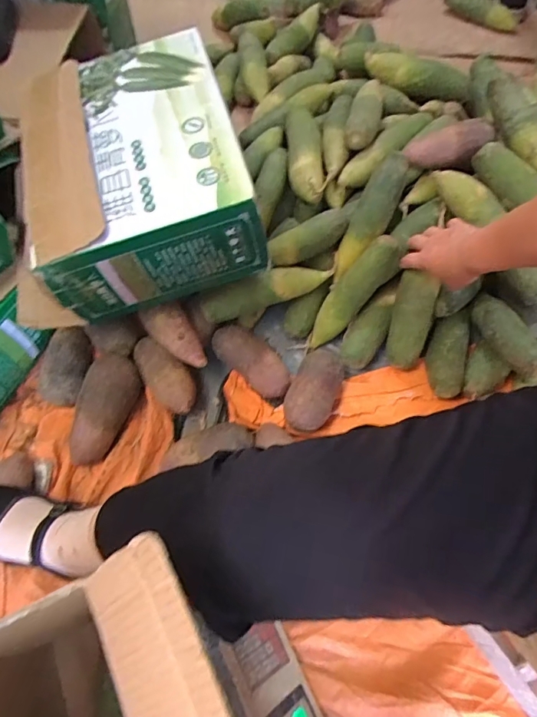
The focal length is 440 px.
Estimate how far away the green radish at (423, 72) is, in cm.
82.3
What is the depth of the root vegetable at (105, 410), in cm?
65.3
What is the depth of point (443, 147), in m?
0.66
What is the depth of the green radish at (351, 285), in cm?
70.6
